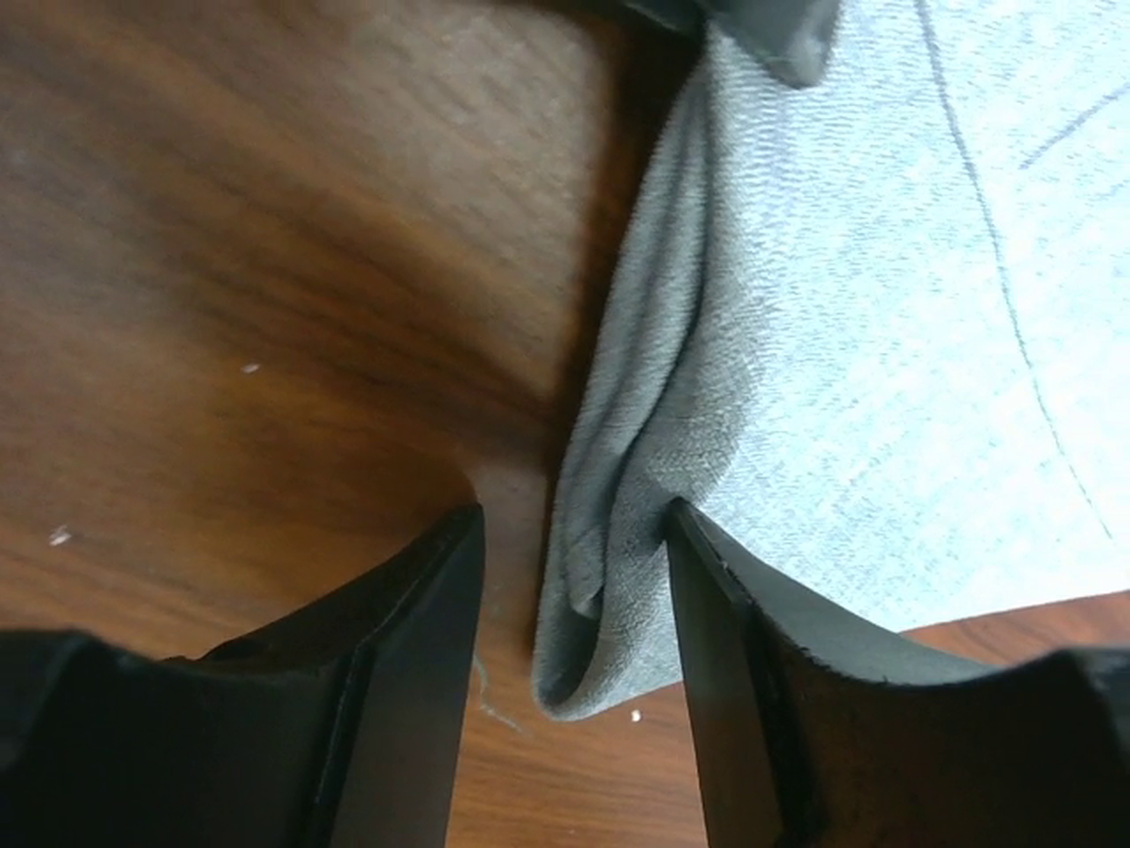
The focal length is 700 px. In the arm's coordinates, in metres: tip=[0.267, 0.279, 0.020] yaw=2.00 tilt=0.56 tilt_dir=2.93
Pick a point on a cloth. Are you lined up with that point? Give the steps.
Cloth: at (860, 352)
Where the gripper would land: (571, 517)
Error right in the image ~ 0.075 m
Error up in the image ~ 0.027 m
Image right, in the arm's axes = (cos(yaw), sin(yaw)) = (cos(2.00), sin(2.00)) = (-0.416, 0.909)
Image up, in the arm's axes = (-sin(yaw), cos(yaw)) = (-0.909, -0.416)
Move = error right * image right + error up * image up = 0.075 * (-0.416, 0.909) + 0.027 * (-0.909, -0.416) = (-0.056, 0.057) m
Goal = tip + move = (0.267, 0.279) + (-0.056, 0.057) = (0.211, 0.336) m
Distance to move = sqrt((-0.056)**2 + 0.057**2) = 0.080 m
Lined up (within 0.02 m)? 0.080 >= 0.02, so no
